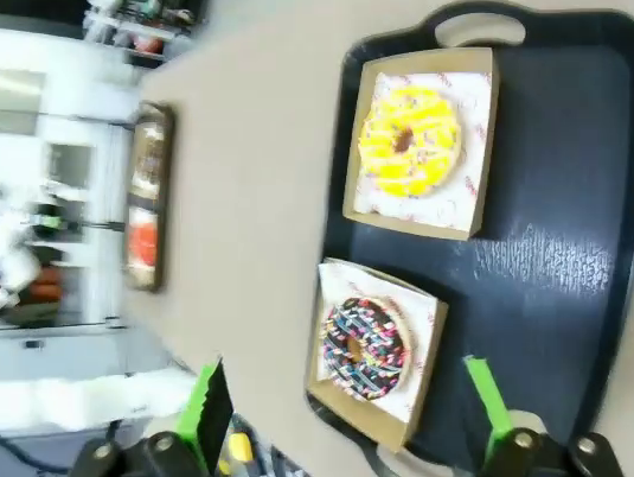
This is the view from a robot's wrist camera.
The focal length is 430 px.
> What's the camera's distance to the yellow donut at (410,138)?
Close to 329 mm.
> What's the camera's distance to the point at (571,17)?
Close to 241 mm.
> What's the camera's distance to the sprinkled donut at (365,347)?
Close to 357 mm.
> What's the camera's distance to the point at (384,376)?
Close to 345 mm.
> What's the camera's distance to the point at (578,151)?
Close to 260 mm.
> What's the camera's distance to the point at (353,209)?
Close to 394 mm.
